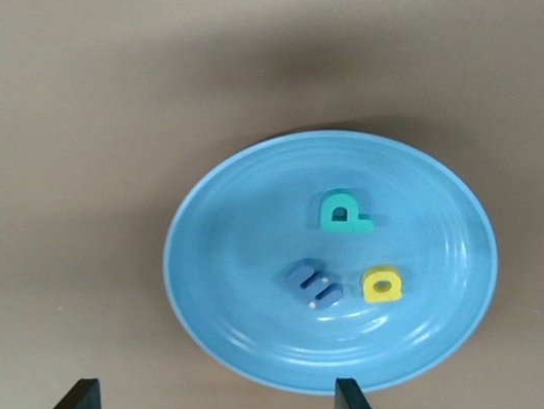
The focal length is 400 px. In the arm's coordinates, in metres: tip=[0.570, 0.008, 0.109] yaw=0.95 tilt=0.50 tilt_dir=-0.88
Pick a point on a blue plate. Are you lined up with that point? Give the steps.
Blue plate: at (244, 226)
Where the gripper would land: (251, 239)
Offset right in the image ~ -0.003 m
Offset up in the image ~ 0.010 m
Image right, in the arm's axes = (cos(yaw), sin(yaw)) = (cos(0.95), sin(0.95)) = (0.582, 0.813)
Image up, in the arm's axes = (-sin(yaw), cos(yaw)) = (-0.813, 0.582)
Move = offset right * image right + offset up * image up = -0.003 * (0.582, 0.813) + 0.010 * (-0.813, 0.582) = (-0.010, 0.003) m
New position = tip + move = (0.570, 0.008) + (-0.010, 0.003) = (0.560, 0.011) m
Length of the move = sqrt((-0.010)**2 + 0.003**2) = 0.010 m
Lined up (within 0.02 m)? 0.010 < 0.02, so yes
